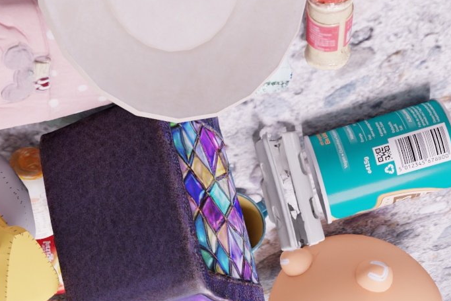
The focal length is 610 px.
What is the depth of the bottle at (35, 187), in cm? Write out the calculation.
Edge pixels: (23, 147), (38, 239)
True size ≈ 9.4 cm
Size in pixels = √((38 - 23)² + (239 - 147)²) = 93 px
Distance from the camera = focal length × true size / size in pixels = 610 × 9.4 / 93 = 61.7 cm
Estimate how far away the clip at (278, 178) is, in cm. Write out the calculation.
Edge pixels: (267, 133), (295, 249)
True size ≈ 13.2 cm
Size in pixels = √((295 - 267)² + (249 - 133)²) = 119 px
Distance from the camera = focal length × true size / size in pixels = 610 × 13.2 / 119 = 67.7 cm
